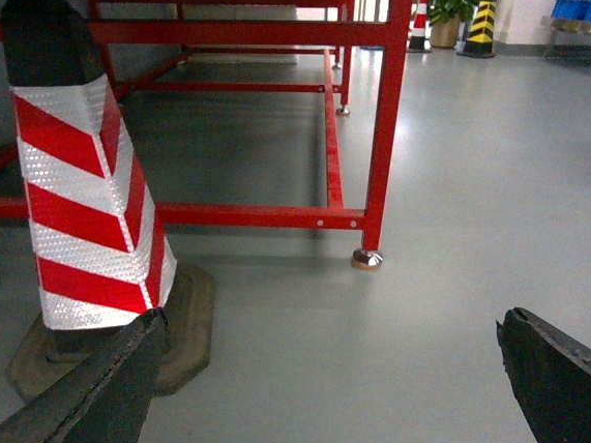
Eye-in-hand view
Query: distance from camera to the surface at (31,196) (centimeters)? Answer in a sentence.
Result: The surface at (31,196) is at a depth of 62.6 centimeters.
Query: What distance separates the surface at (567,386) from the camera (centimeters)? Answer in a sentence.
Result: The distance between the lens and the surface at (567,386) is 7.6 centimeters.
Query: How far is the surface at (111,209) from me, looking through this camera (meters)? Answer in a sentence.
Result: The range from the camera to the surface at (111,209) is 0.654 meters.
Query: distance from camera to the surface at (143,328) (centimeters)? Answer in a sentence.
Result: The surface at (143,328) lies at roughly 9.0 centimeters from the camera.
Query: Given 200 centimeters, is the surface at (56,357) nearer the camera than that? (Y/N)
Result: Y
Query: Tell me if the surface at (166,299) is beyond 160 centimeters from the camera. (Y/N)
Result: N
